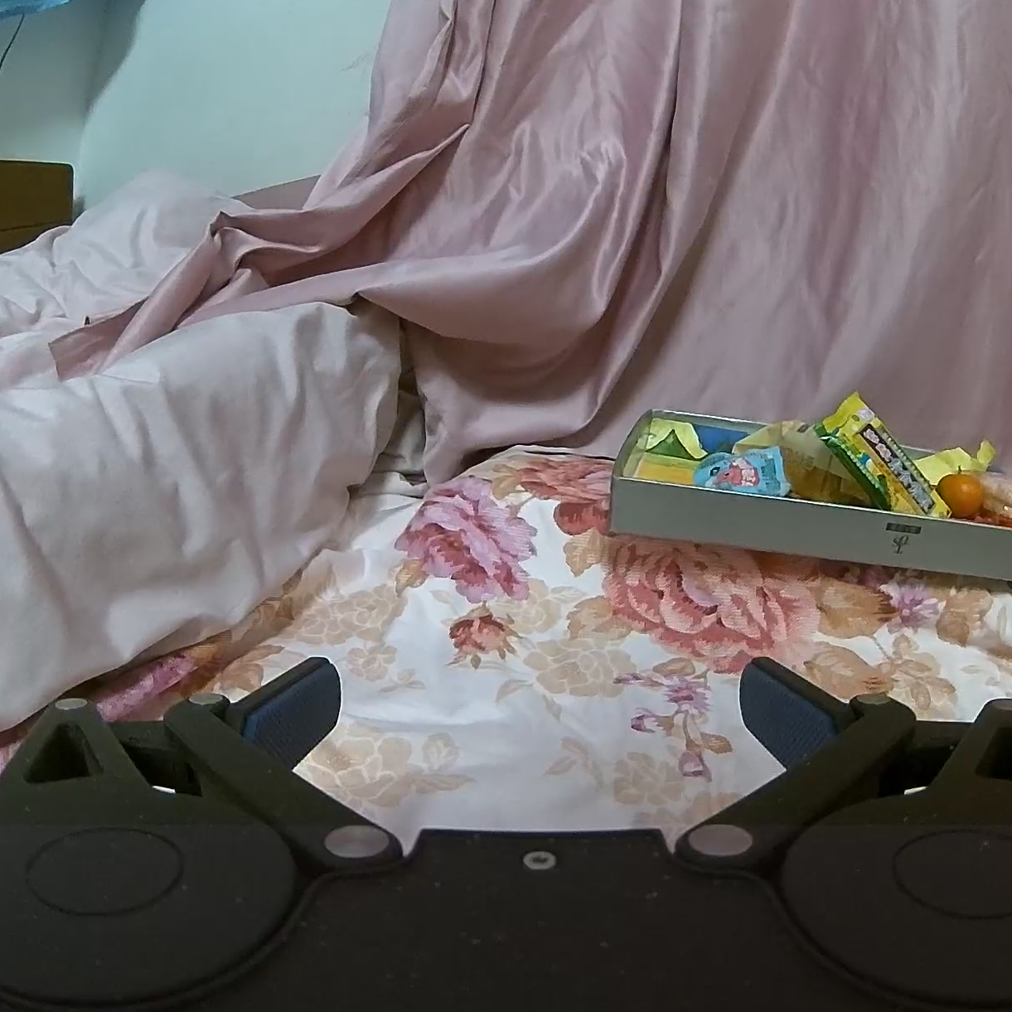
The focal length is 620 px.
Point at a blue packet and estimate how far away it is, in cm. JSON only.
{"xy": [745, 470], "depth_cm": 40.8}
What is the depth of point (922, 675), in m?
0.34
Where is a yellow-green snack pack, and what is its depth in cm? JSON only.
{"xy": [878, 462], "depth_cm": 35.8}
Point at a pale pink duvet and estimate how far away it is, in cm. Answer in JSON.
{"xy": [78, 482], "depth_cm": 23.3}
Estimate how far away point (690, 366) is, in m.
0.69
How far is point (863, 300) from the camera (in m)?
0.60
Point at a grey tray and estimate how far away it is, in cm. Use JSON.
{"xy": [849, 532], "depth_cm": 34.2}
